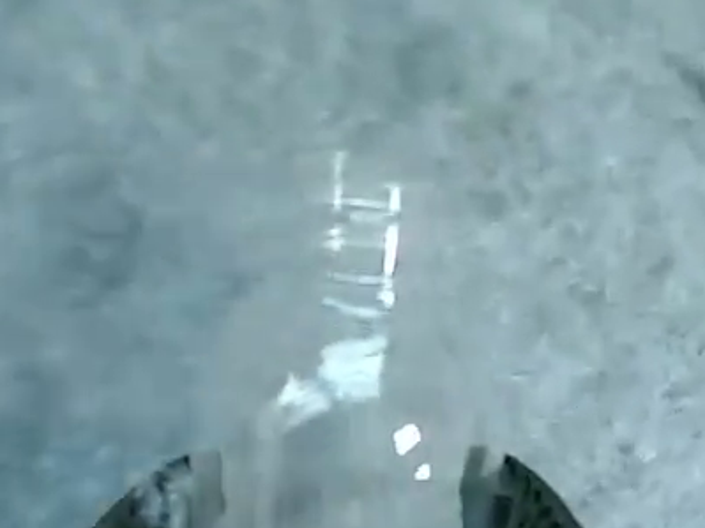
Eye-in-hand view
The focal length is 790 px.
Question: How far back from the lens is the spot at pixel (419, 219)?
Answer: around 16.2 centimeters

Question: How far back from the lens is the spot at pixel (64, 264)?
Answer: around 15.0 centimeters

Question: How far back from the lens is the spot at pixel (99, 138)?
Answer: around 15.3 centimeters

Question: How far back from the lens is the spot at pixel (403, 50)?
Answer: around 16.4 centimeters

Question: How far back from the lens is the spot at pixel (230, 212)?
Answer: around 15.6 centimeters

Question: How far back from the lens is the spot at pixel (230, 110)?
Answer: around 15.8 centimeters

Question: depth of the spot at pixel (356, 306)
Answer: around 15.6 centimeters

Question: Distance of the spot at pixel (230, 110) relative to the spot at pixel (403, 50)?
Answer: around 3.7 centimeters

